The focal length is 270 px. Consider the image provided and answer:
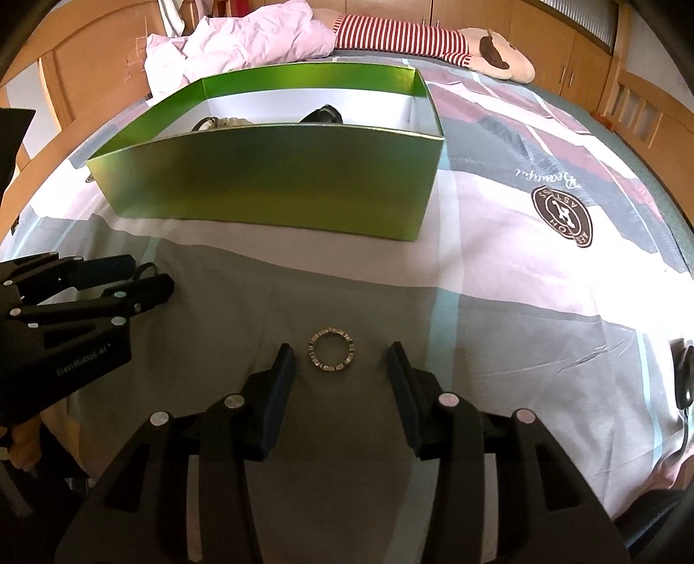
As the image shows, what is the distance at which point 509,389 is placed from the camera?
11.0 centimetres

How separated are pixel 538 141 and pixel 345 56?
60.7 cm

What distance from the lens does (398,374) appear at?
9.9cm

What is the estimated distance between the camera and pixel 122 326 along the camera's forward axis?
3.05 inches

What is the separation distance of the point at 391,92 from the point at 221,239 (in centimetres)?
23.9

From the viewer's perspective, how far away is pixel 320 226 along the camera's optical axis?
16.3cm

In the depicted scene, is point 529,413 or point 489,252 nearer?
point 529,413

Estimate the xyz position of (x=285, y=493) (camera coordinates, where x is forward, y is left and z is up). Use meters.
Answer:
(0.086, 0.025, -0.090)

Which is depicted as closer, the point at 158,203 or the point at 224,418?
the point at 224,418

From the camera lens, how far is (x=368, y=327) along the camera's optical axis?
131 millimetres

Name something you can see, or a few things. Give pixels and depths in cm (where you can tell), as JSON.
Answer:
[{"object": "jewelled ring", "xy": [313, 353]}, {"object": "green box", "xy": [268, 182], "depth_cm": 14.0}, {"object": "striped plush toy", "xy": [403, 36]}]

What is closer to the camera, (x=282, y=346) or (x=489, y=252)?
(x=282, y=346)

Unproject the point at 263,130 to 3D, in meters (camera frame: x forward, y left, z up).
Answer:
(0.111, 0.039, 0.074)

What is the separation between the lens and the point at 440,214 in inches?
7.03

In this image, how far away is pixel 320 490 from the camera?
0.087m

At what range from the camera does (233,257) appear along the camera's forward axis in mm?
156

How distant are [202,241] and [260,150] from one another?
0.080m

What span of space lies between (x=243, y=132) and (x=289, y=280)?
0.085m
